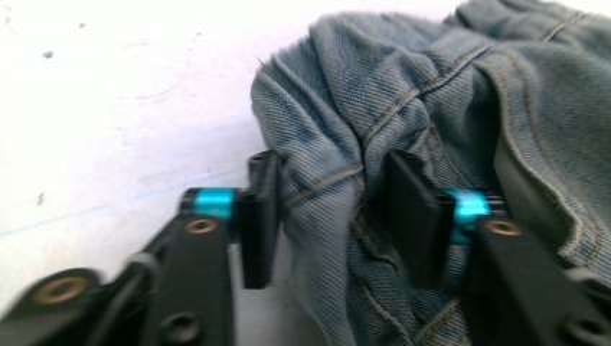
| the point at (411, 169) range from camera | 3.5 inches |
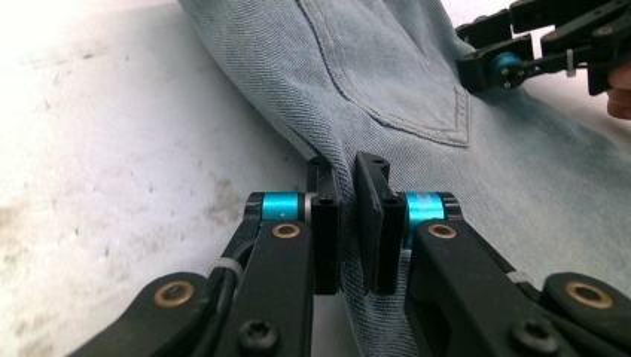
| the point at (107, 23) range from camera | 7.6 inches |
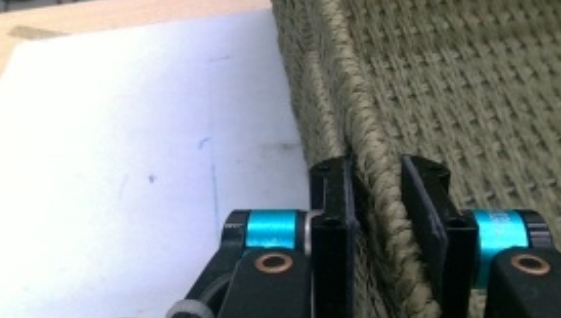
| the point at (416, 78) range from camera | 10.1 inches |
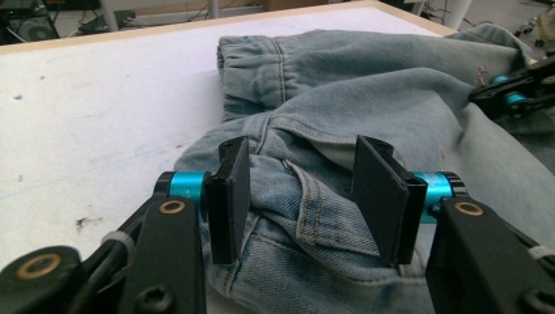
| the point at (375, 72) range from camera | 8.8 inches |
